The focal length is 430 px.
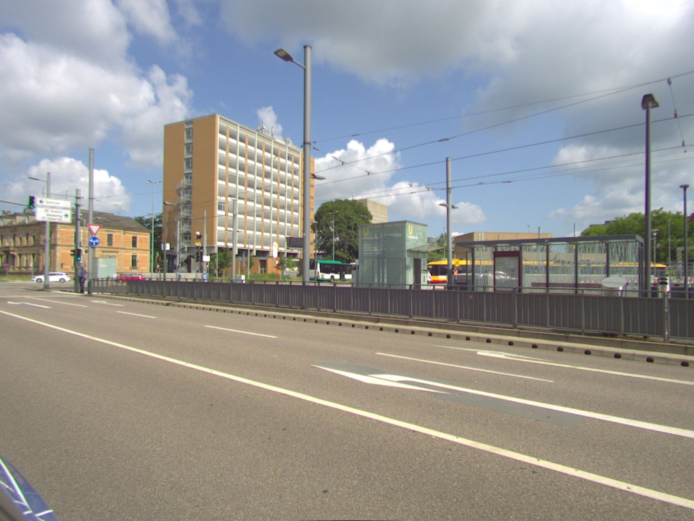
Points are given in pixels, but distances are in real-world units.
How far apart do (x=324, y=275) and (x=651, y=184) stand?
186 feet

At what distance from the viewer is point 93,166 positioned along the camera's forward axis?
2811cm

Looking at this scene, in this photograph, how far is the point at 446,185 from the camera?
22.8 m

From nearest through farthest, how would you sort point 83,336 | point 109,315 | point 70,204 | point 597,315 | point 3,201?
point 597,315, point 83,336, point 109,315, point 3,201, point 70,204

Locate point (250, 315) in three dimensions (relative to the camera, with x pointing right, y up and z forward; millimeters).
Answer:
(-3445, -1903, 15461)

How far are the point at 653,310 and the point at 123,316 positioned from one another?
14.3m

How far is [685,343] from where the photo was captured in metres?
7.72

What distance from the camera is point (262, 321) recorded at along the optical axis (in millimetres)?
13341

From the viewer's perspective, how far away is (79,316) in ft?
45.7

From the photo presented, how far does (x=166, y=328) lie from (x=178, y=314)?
14.0 feet

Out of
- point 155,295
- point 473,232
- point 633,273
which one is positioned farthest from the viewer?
point 473,232

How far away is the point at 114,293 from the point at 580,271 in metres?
24.3

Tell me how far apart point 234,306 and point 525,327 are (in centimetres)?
1099

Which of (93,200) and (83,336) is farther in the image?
(93,200)

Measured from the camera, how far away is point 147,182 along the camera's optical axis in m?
62.4

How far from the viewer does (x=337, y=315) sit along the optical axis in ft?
43.6

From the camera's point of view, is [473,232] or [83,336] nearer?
[83,336]

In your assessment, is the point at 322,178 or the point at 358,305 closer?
the point at 358,305

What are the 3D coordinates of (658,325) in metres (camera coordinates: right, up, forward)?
(5.87, -1.19, 8.09)

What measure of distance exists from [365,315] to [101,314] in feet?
30.1

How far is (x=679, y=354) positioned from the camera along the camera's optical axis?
7596 millimetres

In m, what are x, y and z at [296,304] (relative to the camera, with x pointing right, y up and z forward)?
(-1.71, -1.44, 14.79)

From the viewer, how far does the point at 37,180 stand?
34.3 metres
